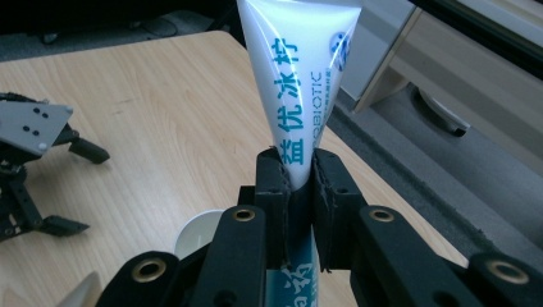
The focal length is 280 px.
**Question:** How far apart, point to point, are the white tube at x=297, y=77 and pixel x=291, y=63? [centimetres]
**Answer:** Approximately 0.5 cm

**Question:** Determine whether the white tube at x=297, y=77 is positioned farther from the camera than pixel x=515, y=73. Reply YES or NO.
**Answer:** NO

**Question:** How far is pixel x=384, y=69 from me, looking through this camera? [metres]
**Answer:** Approximately 1.413 m

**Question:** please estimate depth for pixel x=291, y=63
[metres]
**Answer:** Approximately 0.085 m

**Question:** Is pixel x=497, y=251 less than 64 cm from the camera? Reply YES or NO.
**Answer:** NO

